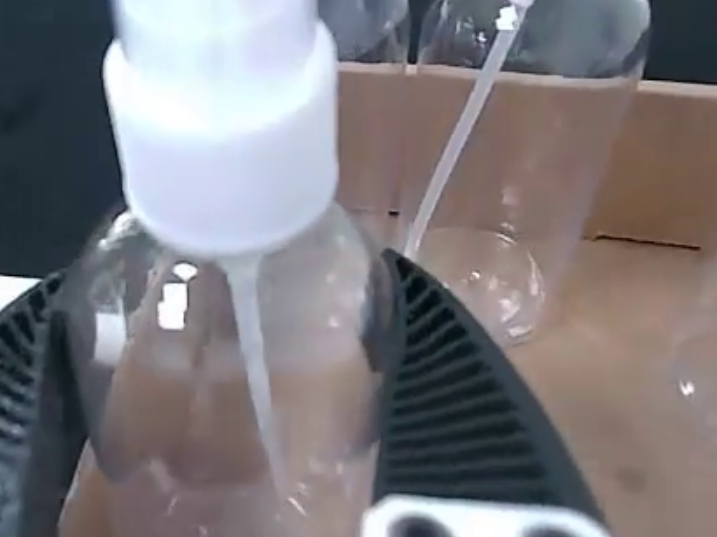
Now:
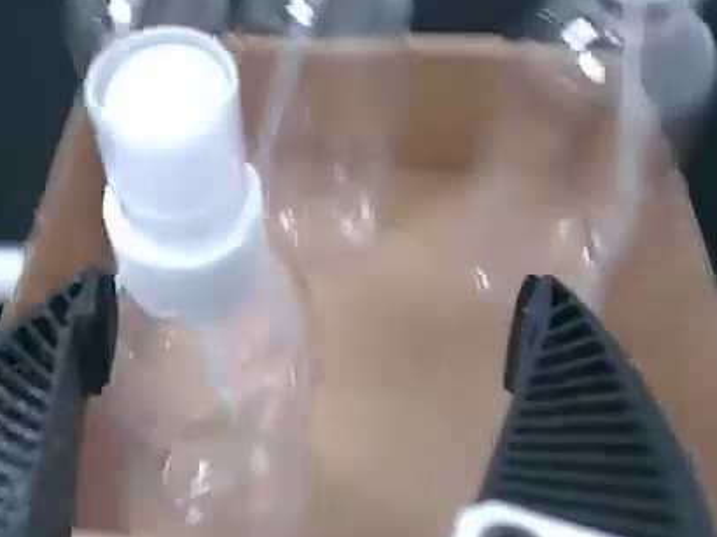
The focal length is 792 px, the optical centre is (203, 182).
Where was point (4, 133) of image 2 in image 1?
[107, 167]
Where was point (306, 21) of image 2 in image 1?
[514, 28]
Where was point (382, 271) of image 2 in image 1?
[558, 364]
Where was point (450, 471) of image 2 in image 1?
out of view
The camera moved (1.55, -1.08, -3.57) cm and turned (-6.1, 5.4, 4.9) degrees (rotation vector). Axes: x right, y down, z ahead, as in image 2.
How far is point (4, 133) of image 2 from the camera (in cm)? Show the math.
Match in image 1: (107, 167)
Lens distortion: small
Corrected for the turn = (107, 167) rotated by (6.1, -5.4, -4.9) degrees = (25, 93)
Disparity in y = 93 − 133 = -40 px
Pixels from centre = 93 − 182 = -89 px
Depth = (focal length × move down − pixels from centre × move ahead) ÷ disparity = (792 × (-1.08) − (-89) × (-3.57)) ÷ (-40) = (-855.36 − 317.73) ÷ (-40) = -1173.09 ÷ (-40) = 29.3 cm
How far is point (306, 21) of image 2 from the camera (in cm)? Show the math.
Match in image 1: (514, 28)
Lens distortion: small
Corrected for the turn = (514, 28) rotated by (6.1, -5.4, -4.9) degrees = (420, -78)
Disparity in x = 420 − 306 = 114 px
Pixels from centre = 420 − 203 = 217 px
Depth = (focal length × move right − pixels from centre × move ahead) ÷ disparity = (792 × 1.55 − 217 × (-3.57)) ÷ 114 = (1227.6 − (-774.69)) ÷ 114 = 2002.29 ÷ 114 = 17.6 cm
